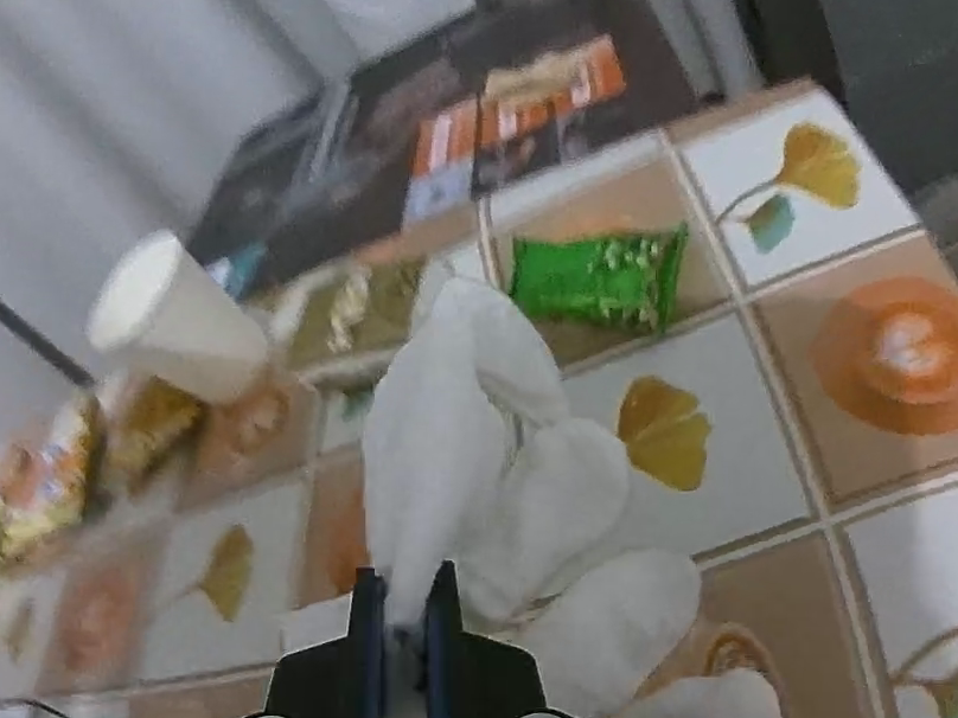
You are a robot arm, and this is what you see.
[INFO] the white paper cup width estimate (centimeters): 6.0
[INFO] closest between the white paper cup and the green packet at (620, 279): green packet
